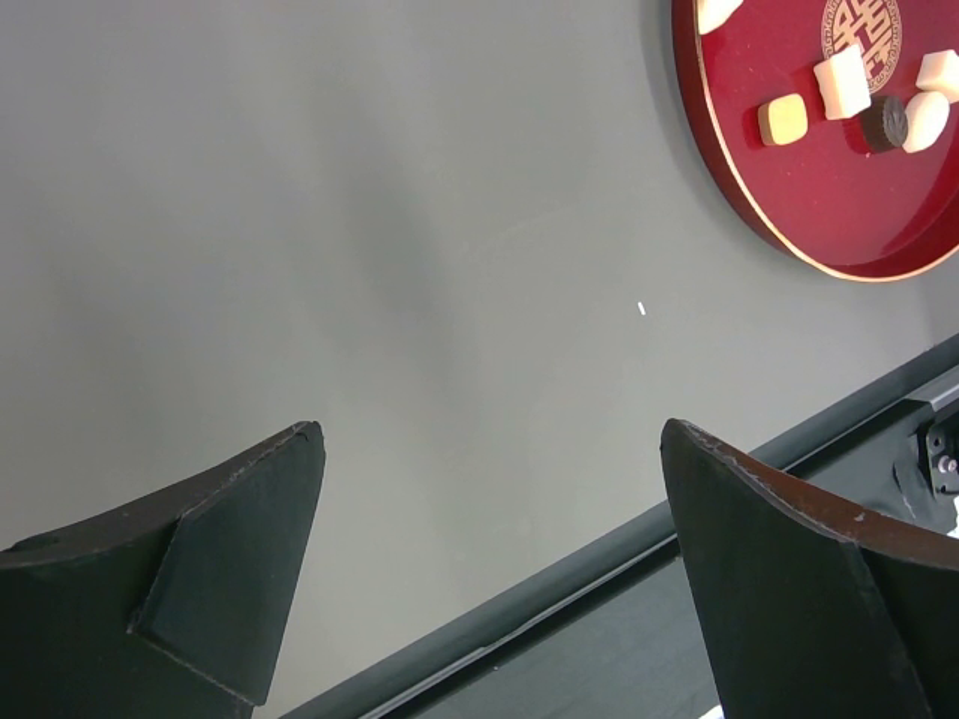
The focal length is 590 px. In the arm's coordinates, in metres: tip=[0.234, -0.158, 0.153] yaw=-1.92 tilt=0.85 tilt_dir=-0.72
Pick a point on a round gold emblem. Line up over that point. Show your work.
Round gold emblem: at (871, 23)
Spot straight below the gripper: (382, 375)
Offset right in the picture ≈ 0.306 m
Offset up in the picture ≈ 0.206 m
Picture right, in the arm's axes = (cos(yaw), sin(yaw)) = (cos(-1.92), sin(-1.92)) = (-0.342, -0.940)
Picture up, in the arm's axes = (-sin(yaw), cos(yaw)) = (0.940, -0.342)
Move = offset right * picture right + offset up * picture up = 0.306 * (-0.342, -0.940) + 0.206 * (0.940, -0.342) = (0.089, -0.358) m
Goal = tip + move = (0.234, -0.158) + (0.089, -0.358) = (0.323, -0.516) m
Length of the move = sqrt(0.089^2 + (-0.358)^2) = 0.369 m
Lined up to begin with (within 0.02 m)? 0.369 >= 0.02, so no
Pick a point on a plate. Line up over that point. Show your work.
Plate: at (871, 217)
Spot straight below the gripper: (382, 375)
Offset right in the picture ≈ 0.326 m
Offset up in the picture ≈ 0.090 m
Picture right, in the arm's axes = (cos(yaw), sin(yaw)) = (cos(-1.92), sin(-1.92)) = (-0.342, -0.940)
Picture up, in the arm's axes = (-sin(yaw), cos(yaw)) = (0.940, -0.342)
Move = offset right * picture right + offset up * picture up = 0.326 * (-0.342, -0.940) + 0.090 * (0.940, -0.342) = (-0.027, -0.337) m
Goal = tip + move = (0.234, -0.158) + (-0.027, -0.337) = (0.207, -0.495) m
Length of the move = sqrt((-0.027)^2 + (-0.337)^2) = 0.338 m
Lined up to begin with (within 0.02 m)? 0.338 >= 0.02, so no
